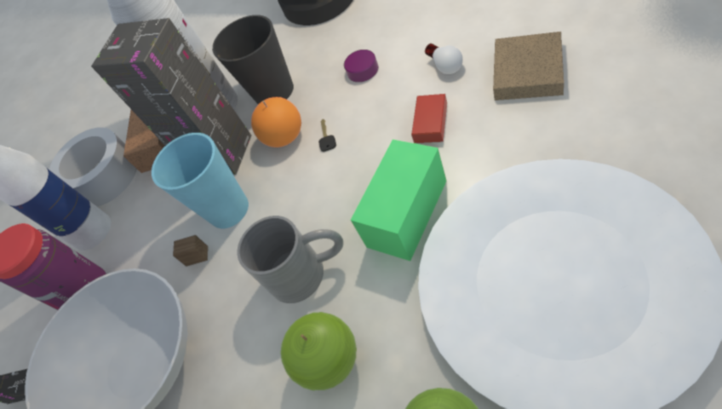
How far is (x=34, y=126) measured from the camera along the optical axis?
91.0 centimetres

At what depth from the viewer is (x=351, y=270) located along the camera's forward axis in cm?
58.0

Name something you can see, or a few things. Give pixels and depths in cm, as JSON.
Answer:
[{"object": "plate", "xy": [572, 289], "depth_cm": 49.7}, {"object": "jar", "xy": [43, 265], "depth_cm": 57.9}, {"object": "block", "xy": [429, 118], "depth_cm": 64.0}, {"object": "cylinder", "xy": [361, 66], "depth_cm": 72.4}]

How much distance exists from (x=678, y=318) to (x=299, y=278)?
1.143 feet

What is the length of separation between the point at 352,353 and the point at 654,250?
0.30 meters

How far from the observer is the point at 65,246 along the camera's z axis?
61.8 centimetres

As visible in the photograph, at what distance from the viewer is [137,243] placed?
0.69 m

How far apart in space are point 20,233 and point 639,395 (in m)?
0.63

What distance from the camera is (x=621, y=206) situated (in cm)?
52.0

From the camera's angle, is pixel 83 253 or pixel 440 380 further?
pixel 83 253

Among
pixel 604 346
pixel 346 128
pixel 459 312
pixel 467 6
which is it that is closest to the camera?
pixel 604 346

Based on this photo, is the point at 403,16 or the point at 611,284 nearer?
the point at 611,284

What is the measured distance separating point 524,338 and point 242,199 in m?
0.36

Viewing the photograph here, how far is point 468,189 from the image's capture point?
1.878 feet

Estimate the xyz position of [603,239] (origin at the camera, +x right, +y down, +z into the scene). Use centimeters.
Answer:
(23.6, 3.4, 51.4)

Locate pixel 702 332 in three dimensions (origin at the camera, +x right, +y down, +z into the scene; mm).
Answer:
(283, 106, 436)

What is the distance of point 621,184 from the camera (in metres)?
0.53

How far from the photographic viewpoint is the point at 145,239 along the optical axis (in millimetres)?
693
